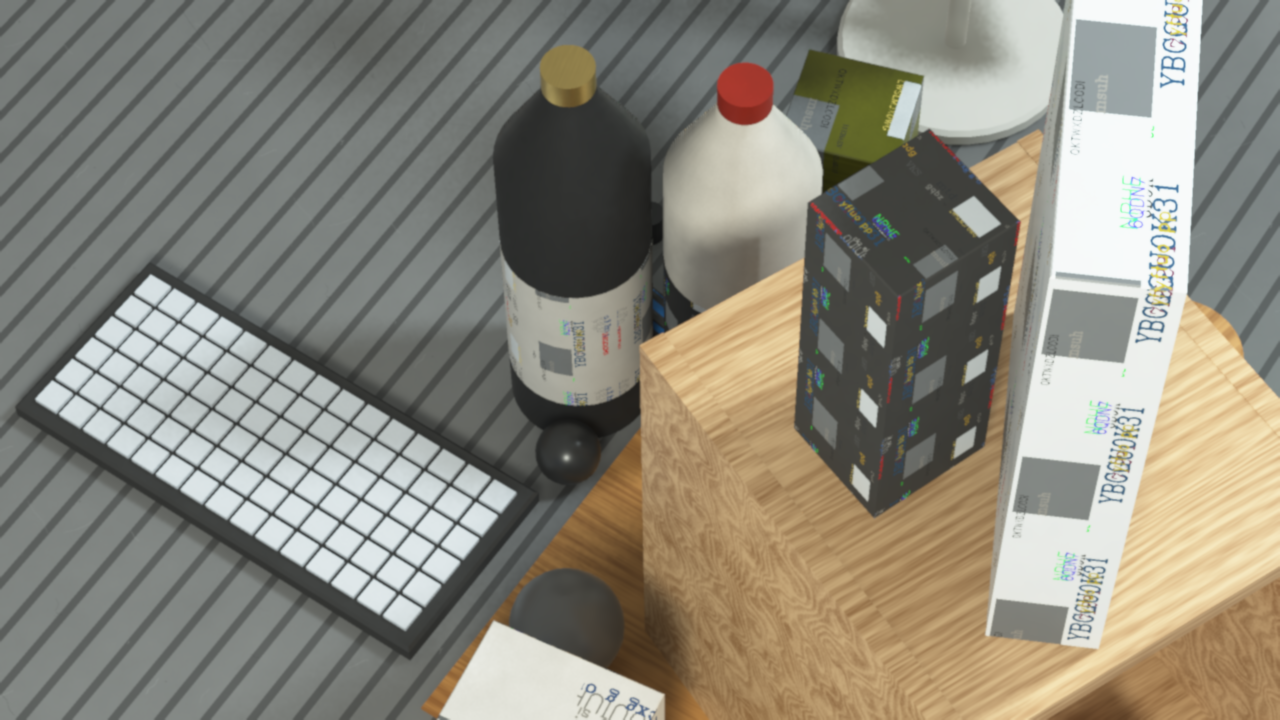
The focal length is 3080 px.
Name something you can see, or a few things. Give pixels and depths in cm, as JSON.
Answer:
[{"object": "box", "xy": [902, 320], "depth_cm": 135.5}, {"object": "bottle", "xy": [575, 248], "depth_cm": 171.3}]

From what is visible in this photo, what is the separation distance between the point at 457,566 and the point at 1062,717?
36.3 cm

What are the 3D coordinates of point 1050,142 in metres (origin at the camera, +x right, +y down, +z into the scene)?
(0.179, -0.095, 1.347)

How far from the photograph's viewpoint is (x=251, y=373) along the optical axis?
189.3 centimetres

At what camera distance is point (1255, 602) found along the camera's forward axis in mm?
1633

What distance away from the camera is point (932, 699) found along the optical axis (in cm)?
144.4

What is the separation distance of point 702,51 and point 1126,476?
0.784 meters

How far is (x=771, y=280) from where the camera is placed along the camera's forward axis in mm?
1574

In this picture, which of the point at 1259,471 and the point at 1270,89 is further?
the point at 1270,89

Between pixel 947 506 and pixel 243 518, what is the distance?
512 millimetres

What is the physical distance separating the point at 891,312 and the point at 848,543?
0.178 m

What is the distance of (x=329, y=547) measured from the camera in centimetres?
182.8

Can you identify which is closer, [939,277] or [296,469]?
[939,277]

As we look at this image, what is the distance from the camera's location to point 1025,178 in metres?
1.608

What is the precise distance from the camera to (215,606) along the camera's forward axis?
5.986 feet

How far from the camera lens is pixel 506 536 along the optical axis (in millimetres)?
1839

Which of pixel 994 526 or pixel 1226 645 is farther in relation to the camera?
pixel 1226 645

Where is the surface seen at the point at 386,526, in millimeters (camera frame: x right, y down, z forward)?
(-151, 99, 1833)
